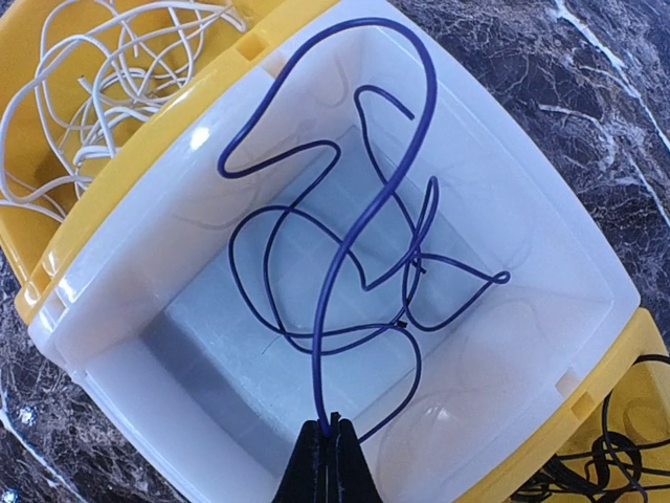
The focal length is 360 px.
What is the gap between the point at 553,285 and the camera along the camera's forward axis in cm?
10.2

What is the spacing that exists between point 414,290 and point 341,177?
5.9cm

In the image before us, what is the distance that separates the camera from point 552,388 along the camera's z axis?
76mm

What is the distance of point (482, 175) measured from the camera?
94 mm

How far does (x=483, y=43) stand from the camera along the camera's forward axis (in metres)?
0.155

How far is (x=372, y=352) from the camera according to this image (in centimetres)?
15.4

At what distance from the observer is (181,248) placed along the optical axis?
114 millimetres

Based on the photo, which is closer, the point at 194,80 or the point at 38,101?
the point at 194,80

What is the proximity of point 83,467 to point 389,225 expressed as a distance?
23.3 cm

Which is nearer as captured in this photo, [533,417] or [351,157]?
[533,417]

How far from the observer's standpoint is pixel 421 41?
7.5 centimetres

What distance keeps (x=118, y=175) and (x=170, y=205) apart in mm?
18

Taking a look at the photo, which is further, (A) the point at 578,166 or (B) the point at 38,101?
(A) the point at 578,166

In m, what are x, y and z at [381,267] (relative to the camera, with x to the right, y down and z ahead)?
(0.024, 0.007, 0.154)

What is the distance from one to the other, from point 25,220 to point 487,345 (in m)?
0.212

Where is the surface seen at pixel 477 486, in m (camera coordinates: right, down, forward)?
(0.041, 0.063, 0.076)

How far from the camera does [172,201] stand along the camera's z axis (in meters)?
0.082

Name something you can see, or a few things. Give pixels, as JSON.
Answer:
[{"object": "single blue cable", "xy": [345, 241]}]
